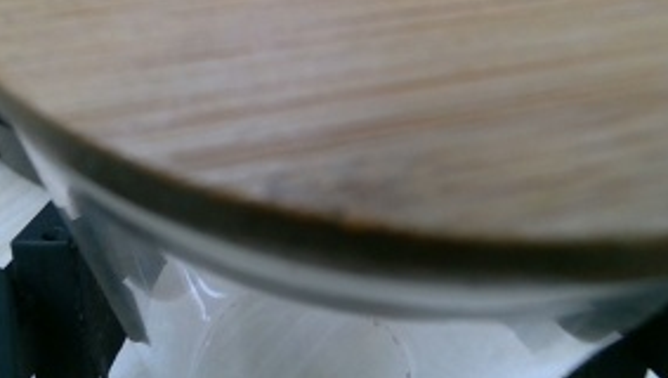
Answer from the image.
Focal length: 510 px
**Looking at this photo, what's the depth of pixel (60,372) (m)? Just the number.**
0.074

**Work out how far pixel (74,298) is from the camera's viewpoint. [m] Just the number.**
0.071

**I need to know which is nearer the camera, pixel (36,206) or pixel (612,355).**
pixel (612,355)

